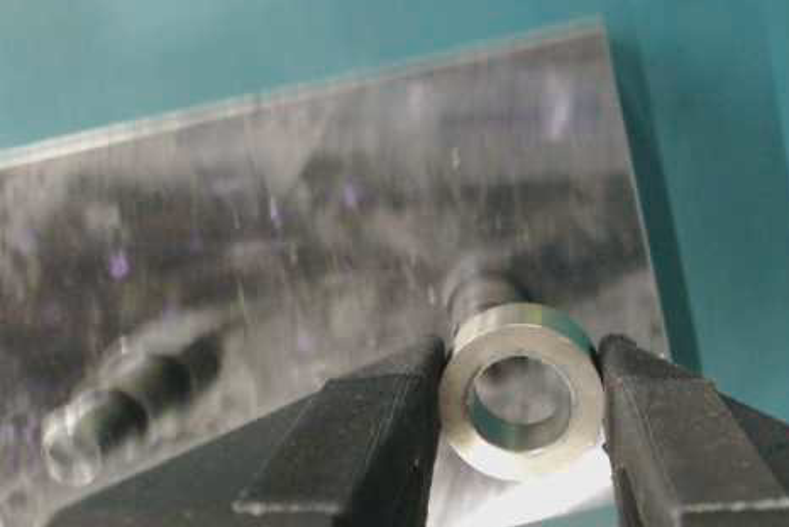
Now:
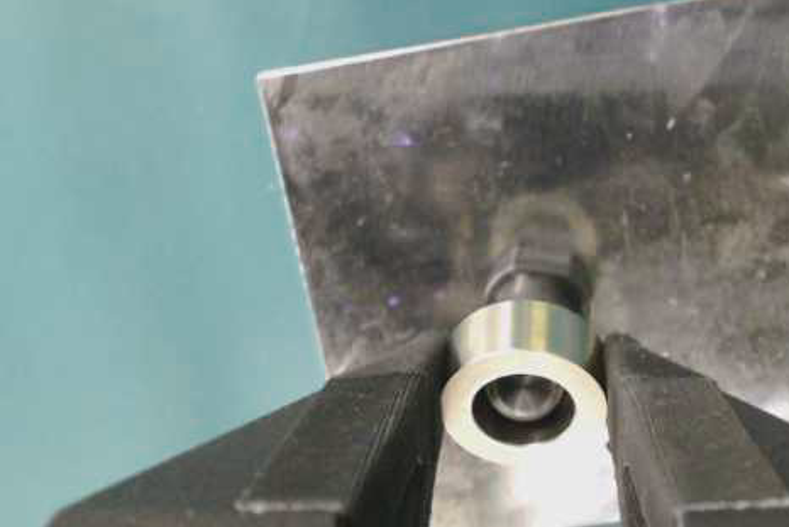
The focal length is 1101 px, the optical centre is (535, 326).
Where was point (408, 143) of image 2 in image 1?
[33, 240]
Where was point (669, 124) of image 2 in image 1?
[272, 211]
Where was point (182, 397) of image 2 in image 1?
out of view
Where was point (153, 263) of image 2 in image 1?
out of view
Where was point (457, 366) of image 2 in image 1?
moved
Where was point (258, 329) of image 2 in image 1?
out of view
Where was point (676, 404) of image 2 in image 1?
on the gripper
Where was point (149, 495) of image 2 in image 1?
on the gripper
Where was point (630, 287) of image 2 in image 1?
[253, 359]
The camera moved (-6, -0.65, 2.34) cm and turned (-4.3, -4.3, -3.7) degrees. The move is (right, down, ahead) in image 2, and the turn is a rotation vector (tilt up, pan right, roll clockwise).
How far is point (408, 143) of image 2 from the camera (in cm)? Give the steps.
Match in image 1: (33, 240)
Lens distortion: small
With the camera's turn undone = (33, 240) rotated by (4.3, 4.3, 3.7) degrees = (134, 131)
Parallax in x = 134 - 408 = -274 px
Pixels from centre = 134 - 535 = -401 px
Depth = (focal length × move right - pixels from centre × move ahead) / parallax = (1101 × (-6) - (-401) × 2.34) / (-274) = (-6606 - (-938.34)) / (-274) = -5667.66 / (-274) = 20.7 cm
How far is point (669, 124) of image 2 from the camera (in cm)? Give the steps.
Match in image 1: (272, 211)
Lens distortion: small
With the camera's turn undone = (272, 211) rotated by (4.3, 4.3, 3.7) degrees = (366, 115)
Parallax in x = 366 - 669 = -303 px
Pixels from centre = 366 - 535 = -169 px
Depth = (focal length × move right - pixels from centre × move ahead) / parallax = (1101 × (-6) - (-169) × 2.34) / (-303) = (-6606 - (-395.46)) / (-303) = -6210.54 / (-303) = 20.5 cm
